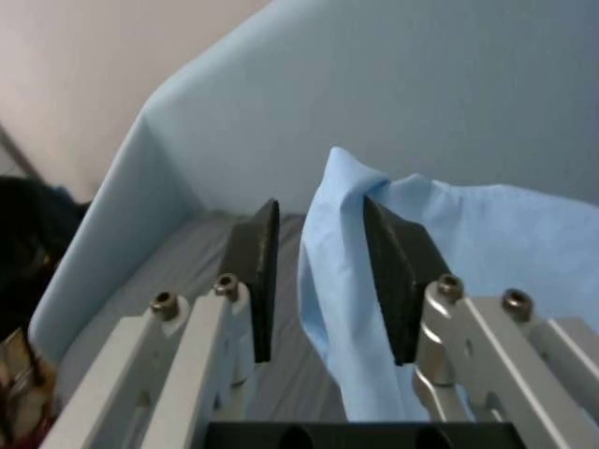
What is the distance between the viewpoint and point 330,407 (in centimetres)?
37.8

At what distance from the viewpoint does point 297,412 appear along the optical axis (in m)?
0.398

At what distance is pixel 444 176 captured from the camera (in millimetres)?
498
